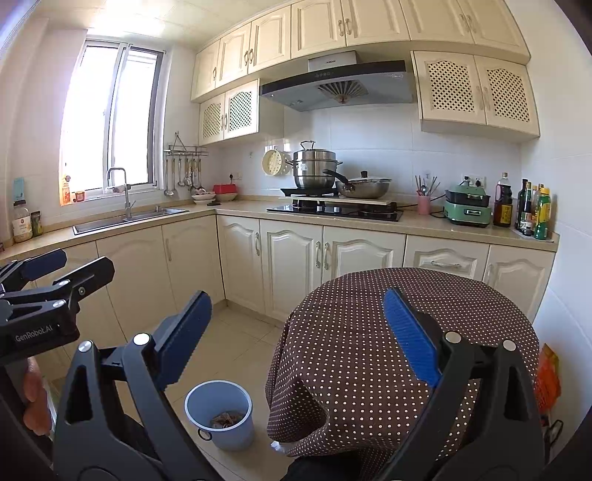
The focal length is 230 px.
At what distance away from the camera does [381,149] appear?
4.626 feet

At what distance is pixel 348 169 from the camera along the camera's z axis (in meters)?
1.561

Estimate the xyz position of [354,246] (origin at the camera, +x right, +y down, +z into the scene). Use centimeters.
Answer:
(26.9, 8.4, 105.2)

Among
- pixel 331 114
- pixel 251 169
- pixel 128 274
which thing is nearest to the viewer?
pixel 128 274

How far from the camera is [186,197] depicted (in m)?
1.876

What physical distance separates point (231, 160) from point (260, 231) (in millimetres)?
1142

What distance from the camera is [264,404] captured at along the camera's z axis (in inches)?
32.21

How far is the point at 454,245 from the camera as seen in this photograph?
0.803 metres

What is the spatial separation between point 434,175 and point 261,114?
4.199 ft

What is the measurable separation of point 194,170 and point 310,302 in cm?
185.3

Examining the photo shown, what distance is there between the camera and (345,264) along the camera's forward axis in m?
1.097

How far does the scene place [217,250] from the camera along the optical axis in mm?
1566

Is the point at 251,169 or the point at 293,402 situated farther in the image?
the point at 251,169

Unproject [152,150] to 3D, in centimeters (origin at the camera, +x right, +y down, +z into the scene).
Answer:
(-125.2, -67.4, 160.7)

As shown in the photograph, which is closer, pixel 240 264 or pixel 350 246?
pixel 350 246

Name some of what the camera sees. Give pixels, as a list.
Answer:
- orange packet [548,377]

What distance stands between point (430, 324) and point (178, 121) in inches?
86.18

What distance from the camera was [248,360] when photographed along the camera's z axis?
44.30 inches
